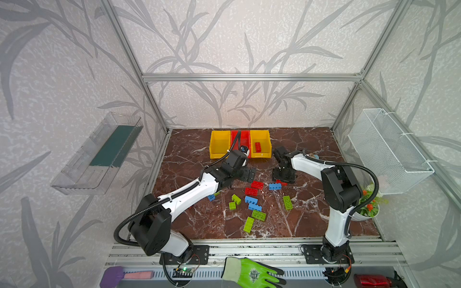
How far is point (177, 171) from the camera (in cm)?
101.8
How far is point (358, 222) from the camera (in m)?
0.846
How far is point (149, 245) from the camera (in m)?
0.418
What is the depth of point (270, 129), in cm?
123.5
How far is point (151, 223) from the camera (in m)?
0.464
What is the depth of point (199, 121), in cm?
122.5
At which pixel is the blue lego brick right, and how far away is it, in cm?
(275, 186), 93.5 cm
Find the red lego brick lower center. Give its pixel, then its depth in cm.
(252, 192), 91.8 cm
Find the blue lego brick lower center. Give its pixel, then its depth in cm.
(253, 206), 86.3 cm
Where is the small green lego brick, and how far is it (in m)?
(232, 206), 0.874 m
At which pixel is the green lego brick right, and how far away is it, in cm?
(288, 203), 88.3 cm
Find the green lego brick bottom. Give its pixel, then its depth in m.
(250, 221), 0.825 m
